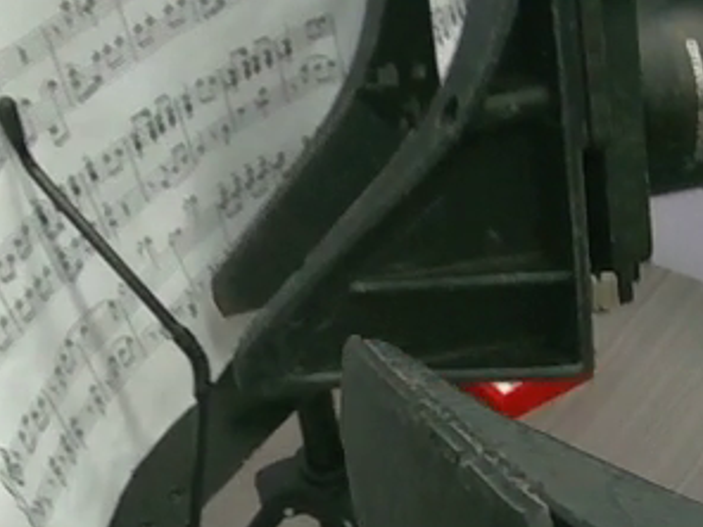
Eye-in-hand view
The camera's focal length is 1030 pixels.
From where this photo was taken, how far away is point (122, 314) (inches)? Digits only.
11.5
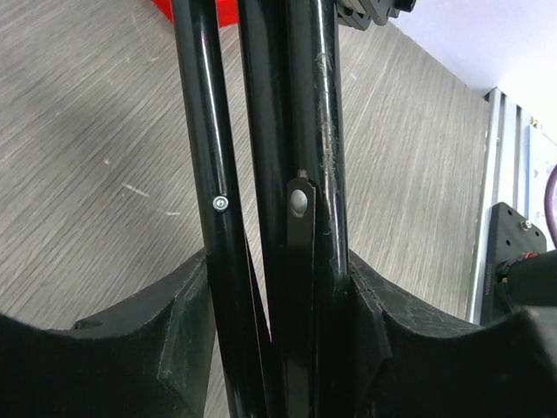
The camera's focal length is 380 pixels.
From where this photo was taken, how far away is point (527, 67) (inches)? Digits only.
18.7
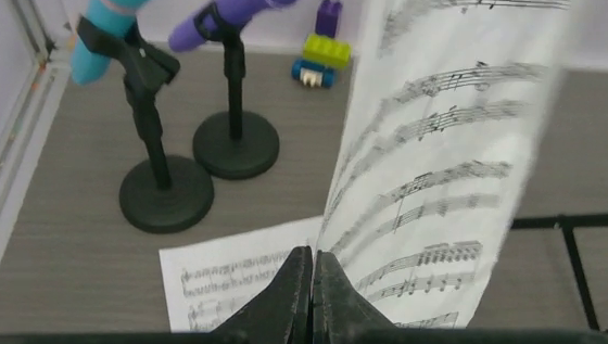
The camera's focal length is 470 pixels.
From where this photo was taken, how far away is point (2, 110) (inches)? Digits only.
25.3
